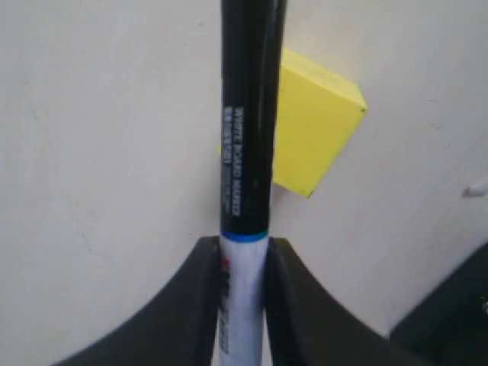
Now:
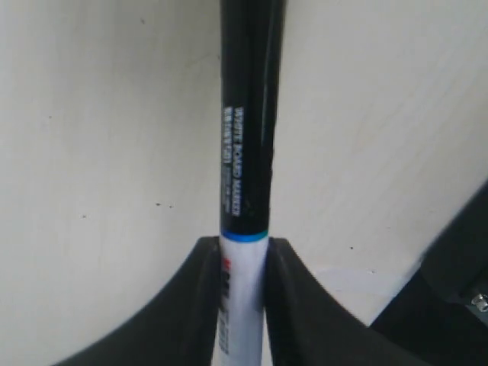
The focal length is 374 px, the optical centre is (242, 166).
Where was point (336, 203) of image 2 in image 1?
[338, 271]
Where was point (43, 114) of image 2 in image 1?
[194, 177]
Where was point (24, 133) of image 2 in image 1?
[181, 183]
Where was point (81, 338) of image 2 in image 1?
hidden
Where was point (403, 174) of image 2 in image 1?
[383, 265]
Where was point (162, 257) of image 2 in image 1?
hidden
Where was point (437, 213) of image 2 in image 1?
[405, 300]
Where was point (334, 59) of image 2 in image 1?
[346, 186]
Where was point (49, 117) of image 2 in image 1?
[196, 179]
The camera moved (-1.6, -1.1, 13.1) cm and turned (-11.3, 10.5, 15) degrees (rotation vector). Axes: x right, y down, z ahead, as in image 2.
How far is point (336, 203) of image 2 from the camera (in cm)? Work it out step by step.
Same point in image 1: (338, 271)
Lens distortion: small
Corrected for the turn = (338, 271) rotated by (11.3, -10.5, -15) degrees = (279, 175)
Parallax in x = 279 - 336 = -57 px
Pixels from centre = 279 - 242 = 37 px
Depth = (focal length * move right - pixels from centre * move ahead) / parallax = (374 * (-1.6) - 37 * 13.1) / (-57) = (-598.4 - 484.7) / (-57) = -1083.1 / (-57) = 19.0 cm
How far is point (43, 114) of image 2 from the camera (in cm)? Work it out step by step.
Same point in image 1: (194, 177)
Lens distortion: small
Corrected for the turn = (194, 177) rotated by (11.3, -10.5, -15) degrees = (116, 124)
Parallax in x = 116 - 43 = 73 px
Pixels from centre = 116 - 242 = -126 px
Depth = (focal length * move right - pixels from centre * move ahead) / parallax = (374 * (-1.6) - (-126) * 13.1) / 73 = (-598.4 - (-1650.6)) / 73 = 1052.2 / 73 = 14.4 cm
